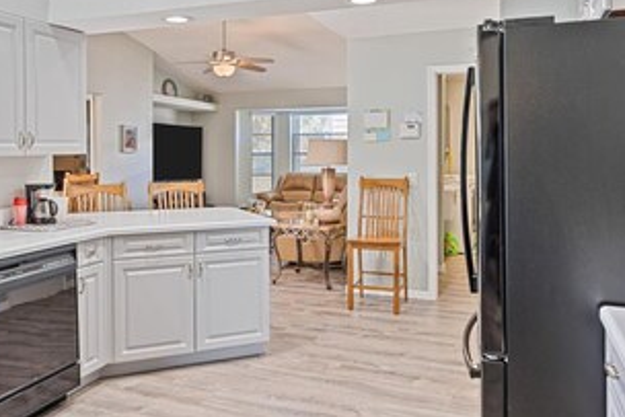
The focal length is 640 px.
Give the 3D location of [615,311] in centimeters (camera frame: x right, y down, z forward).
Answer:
(84, 28, 188)

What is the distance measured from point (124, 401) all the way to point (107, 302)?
0.55 meters

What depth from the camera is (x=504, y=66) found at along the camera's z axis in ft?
6.51

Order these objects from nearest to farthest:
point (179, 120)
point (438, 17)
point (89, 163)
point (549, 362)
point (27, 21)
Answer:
point (549, 362)
point (27, 21)
point (438, 17)
point (89, 163)
point (179, 120)

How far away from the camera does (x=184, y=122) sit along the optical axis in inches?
427

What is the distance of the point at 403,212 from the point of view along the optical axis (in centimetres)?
563

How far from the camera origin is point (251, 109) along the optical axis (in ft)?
35.4

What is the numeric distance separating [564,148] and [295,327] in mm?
3303

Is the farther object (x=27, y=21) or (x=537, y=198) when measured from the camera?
(x=27, y=21)

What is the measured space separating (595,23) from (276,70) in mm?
8013

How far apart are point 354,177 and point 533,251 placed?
4051mm

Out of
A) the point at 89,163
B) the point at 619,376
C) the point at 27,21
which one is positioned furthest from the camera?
the point at 89,163

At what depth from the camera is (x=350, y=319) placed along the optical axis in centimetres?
520

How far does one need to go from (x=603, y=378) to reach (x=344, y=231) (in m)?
4.95

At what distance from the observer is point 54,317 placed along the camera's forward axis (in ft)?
10.6

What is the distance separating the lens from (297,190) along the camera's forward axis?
31.5ft

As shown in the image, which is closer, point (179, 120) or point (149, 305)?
point (149, 305)

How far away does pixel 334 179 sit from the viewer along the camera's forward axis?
806cm

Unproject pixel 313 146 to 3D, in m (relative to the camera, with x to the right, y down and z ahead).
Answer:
(0.00, -0.77, 7.71)

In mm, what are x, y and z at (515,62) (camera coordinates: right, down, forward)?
(618, -454, 1963)

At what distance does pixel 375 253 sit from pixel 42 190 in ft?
10.3

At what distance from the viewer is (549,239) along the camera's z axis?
6.47ft

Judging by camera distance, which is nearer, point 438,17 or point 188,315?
point 188,315
